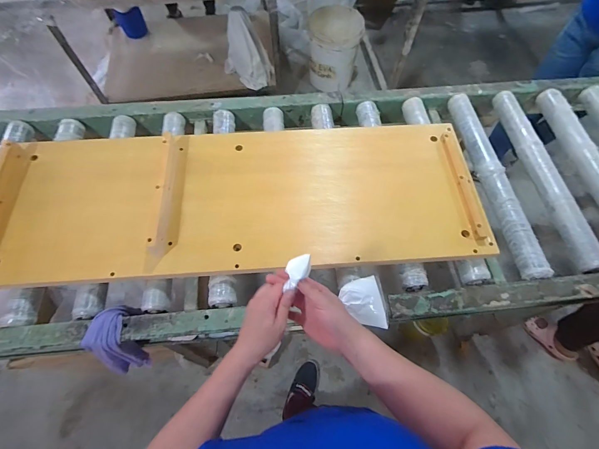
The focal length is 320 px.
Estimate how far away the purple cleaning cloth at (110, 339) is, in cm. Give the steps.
Edges: (81, 346), (141, 346)
Actual span ≈ 13.6 cm
Span in pixels = 141 - 81 = 60 px
Distance = focal length * actual span / span in pixels = 320 * 13.6 / 60 = 72.5 cm
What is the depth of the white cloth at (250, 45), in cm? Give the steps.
Edges: (231, 8), (265, 87)
Actual span ≈ 46.4 cm
Span in pixels = sqrt((265 - 231)^2 + (87 - 8)^2) = 86 px
Distance = focal length * actual span / span in pixels = 320 * 46.4 / 86 = 172.7 cm
